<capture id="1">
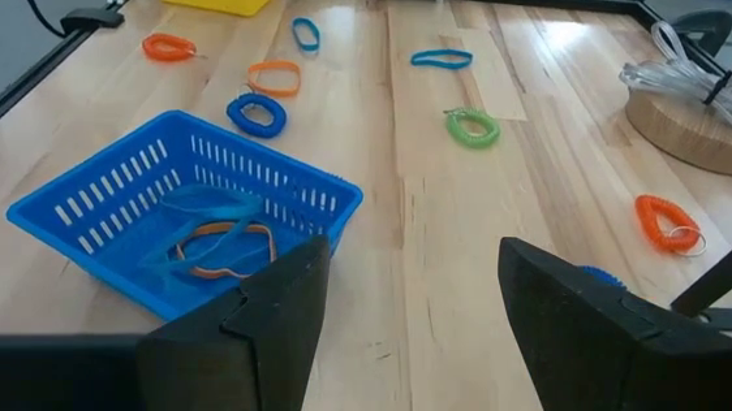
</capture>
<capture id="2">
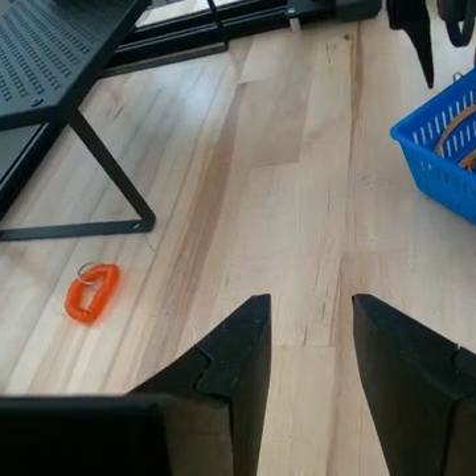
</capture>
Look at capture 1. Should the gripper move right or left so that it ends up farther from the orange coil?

left

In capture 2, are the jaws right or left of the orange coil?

right

